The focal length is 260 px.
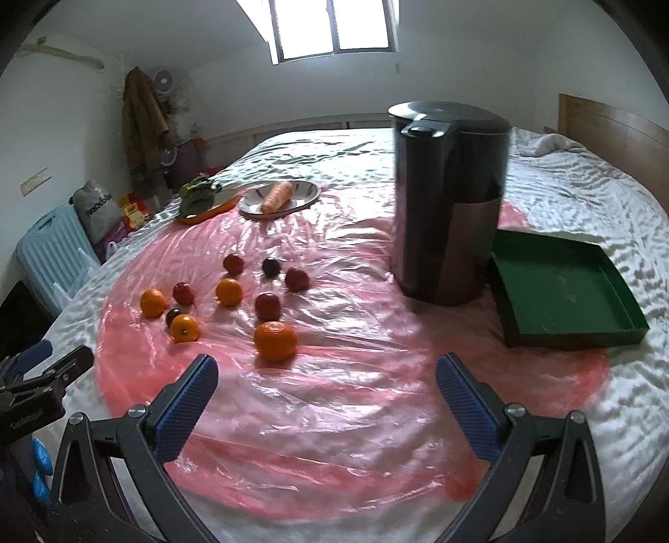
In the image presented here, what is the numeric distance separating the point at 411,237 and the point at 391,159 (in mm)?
667

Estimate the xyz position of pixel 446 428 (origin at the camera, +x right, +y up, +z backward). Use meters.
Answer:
(0.095, -0.118, -0.163)

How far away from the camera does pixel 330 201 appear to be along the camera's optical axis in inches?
20.48

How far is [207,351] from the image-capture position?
25.7 centimetres

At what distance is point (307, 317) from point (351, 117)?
191.5cm

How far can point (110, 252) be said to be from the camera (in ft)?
3.509

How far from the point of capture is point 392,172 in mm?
625

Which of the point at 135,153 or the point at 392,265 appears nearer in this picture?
the point at 392,265

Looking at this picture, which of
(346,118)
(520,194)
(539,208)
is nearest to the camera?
(539,208)

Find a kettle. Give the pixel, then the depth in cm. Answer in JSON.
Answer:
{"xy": [450, 200], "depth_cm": 21.2}

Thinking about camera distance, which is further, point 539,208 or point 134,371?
point 539,208

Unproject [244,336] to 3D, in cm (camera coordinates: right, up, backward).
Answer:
(-9.5, -6.6, -28.1)

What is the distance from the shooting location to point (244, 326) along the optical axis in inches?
11.52

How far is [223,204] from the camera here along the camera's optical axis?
568 millimetres

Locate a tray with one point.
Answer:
(564, 287)

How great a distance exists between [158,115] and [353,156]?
1.482m

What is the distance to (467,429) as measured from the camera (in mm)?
72

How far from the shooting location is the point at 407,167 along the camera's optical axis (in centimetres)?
16.6

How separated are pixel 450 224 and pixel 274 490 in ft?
0.916
